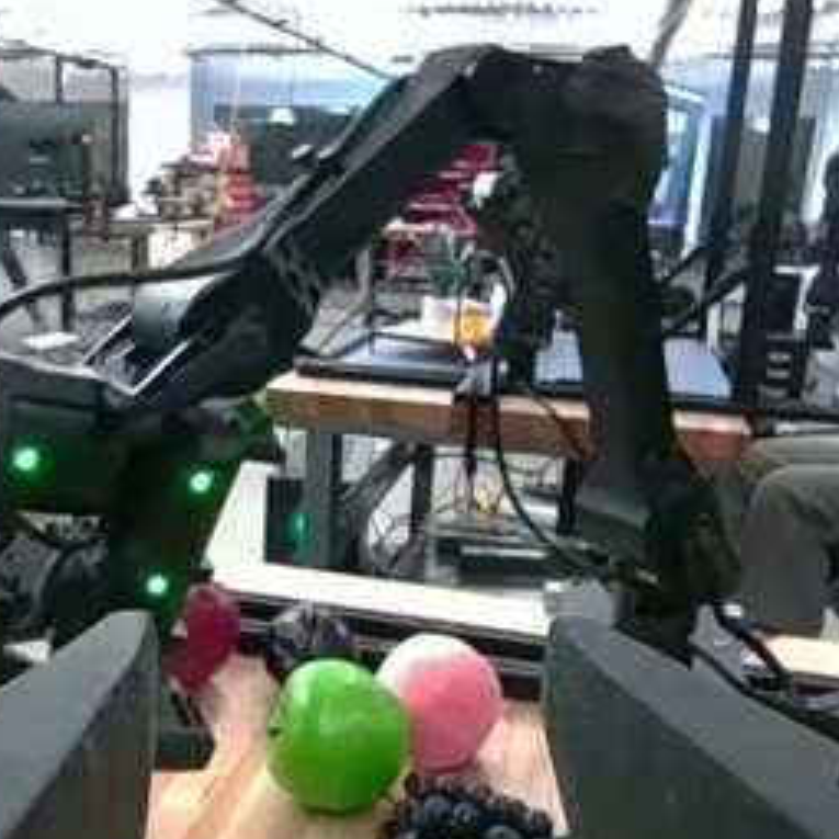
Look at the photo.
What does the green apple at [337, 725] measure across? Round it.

3 inches

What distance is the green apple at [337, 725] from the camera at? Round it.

22 inches

